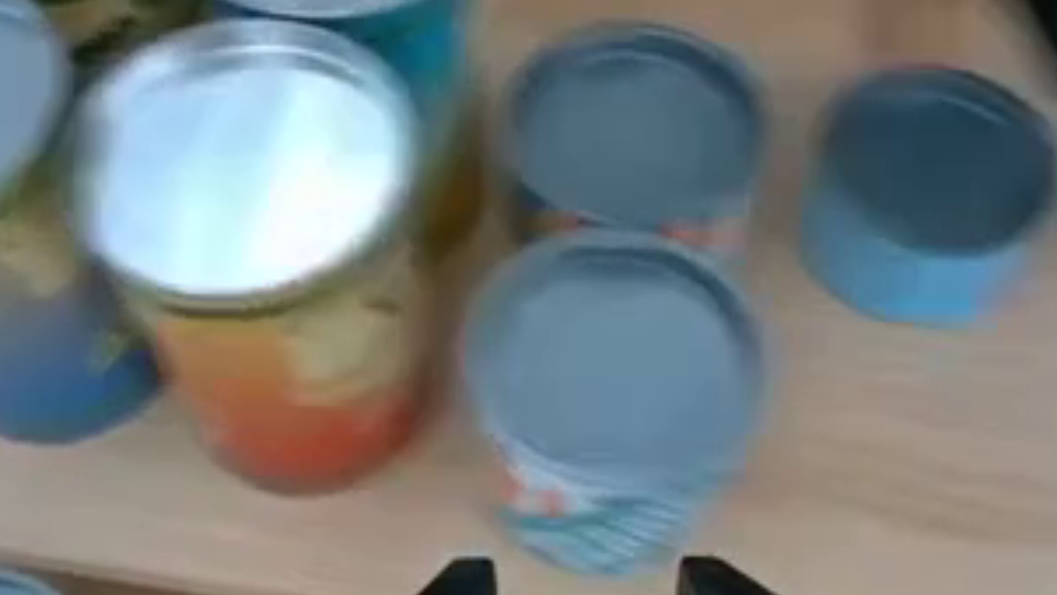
Considering the gripper fingers open to 100 mm, is the grey-topped can at <617, 355> too wide to fit between them?

no

right or left: where does the carrot can at <243, 166> have to go to get to the grey-topped can at <617, 355>?

right

Check this for me: is the carrot can at <243, 166> wider than 100 mm?

no

In screen terms, is the carrot can at <243, 166> up or down from the grey-topped can at <617, 355>?

up

